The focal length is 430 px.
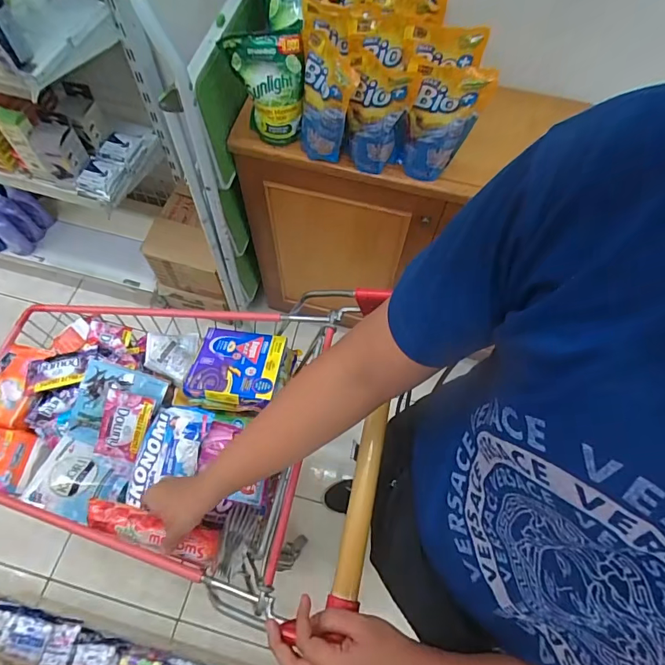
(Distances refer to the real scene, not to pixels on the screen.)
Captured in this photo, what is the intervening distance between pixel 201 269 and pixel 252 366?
0.769 m

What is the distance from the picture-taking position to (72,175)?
1.235 metres

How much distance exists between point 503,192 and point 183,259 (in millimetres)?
1268

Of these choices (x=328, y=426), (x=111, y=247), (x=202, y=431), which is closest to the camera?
(x=328, y=426)

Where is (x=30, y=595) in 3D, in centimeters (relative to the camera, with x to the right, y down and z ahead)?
(-89.5, 77.8, 128.7)

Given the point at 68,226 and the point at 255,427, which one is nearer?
the point at 255,427

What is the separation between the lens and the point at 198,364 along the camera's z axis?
708mm

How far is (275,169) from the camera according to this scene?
985 millimetres

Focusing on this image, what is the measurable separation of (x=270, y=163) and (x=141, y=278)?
0.926m

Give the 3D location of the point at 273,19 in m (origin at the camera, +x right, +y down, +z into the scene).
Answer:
(-0.125, -0.664, 0.921)

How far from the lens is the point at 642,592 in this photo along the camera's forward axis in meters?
0.239

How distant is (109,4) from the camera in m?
1.087

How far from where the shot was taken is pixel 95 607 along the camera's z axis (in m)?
1.295

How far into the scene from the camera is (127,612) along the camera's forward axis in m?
1.278

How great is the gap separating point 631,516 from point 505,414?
80 millimetres

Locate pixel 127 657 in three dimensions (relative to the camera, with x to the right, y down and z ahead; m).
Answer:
(-0.497, 0.789, 1.054)

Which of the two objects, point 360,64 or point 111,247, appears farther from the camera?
point 111,247

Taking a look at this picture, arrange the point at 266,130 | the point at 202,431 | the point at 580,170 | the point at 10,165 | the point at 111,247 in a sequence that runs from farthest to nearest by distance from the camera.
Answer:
the point at 111,247 > the point at 10,165 > the point at 266,130 > the point at 202,431 > the point at 580,170

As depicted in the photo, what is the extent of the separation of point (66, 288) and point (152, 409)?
4.516 feet

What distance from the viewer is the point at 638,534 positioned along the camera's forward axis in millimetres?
222

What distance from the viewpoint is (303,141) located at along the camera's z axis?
90.3 cm

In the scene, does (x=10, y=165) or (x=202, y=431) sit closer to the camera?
(x=202, y=431)

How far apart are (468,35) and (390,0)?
0.606 ft
